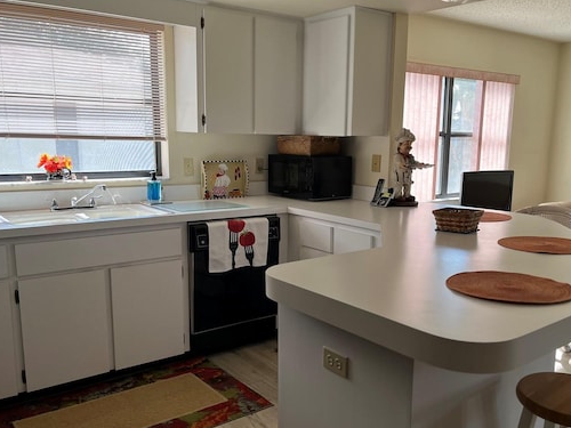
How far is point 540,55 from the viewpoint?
611 cm

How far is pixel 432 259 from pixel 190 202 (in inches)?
82.9

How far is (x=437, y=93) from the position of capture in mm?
5198

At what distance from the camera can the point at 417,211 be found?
10.8ft

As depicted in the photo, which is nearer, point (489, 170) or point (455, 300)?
point (455, 300)

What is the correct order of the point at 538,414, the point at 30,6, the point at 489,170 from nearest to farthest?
the point at 538,414 → the point at 30,6 → the point at 489,170

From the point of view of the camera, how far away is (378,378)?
1.53m

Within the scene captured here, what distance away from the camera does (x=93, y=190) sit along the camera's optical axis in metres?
3.43

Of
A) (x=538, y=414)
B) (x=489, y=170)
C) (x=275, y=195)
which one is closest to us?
(x=538, y=414)

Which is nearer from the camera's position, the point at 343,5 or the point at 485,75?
the point at 343,5

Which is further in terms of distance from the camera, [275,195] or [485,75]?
[485,75]

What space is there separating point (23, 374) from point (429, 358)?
230 cm

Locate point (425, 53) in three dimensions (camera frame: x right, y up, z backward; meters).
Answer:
(1.26, 1.45, -4.99)

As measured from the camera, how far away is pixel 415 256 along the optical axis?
2.03 meters

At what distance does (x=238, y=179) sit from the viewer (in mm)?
3997

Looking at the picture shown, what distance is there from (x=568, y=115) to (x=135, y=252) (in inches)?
213

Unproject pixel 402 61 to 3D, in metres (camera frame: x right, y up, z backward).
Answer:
(0.79, 1.03, -3.77)

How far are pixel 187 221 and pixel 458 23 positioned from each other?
11.5ft

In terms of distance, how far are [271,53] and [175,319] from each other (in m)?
1.84

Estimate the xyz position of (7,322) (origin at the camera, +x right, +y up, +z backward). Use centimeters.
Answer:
(-133, -52, -271)

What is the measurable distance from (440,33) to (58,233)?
3.86 meters

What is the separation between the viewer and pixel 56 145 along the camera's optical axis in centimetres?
339

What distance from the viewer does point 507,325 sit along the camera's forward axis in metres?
1.28
